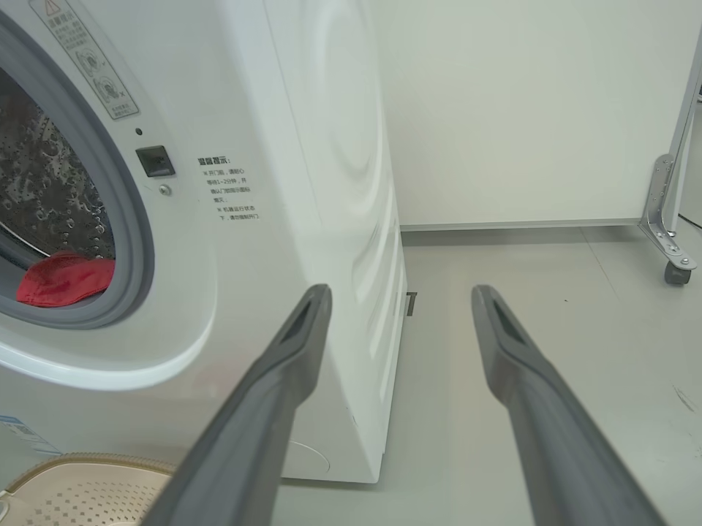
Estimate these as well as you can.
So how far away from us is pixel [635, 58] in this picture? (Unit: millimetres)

roughly 592 millimetres

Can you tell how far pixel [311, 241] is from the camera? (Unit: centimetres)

roughly 27.0 centimetres

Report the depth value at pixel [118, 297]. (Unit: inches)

roughly 13.4 inches

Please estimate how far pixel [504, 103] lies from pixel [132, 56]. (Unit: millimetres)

roughly 680 millimetres

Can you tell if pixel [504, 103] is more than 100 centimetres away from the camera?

no

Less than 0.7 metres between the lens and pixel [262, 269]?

yes

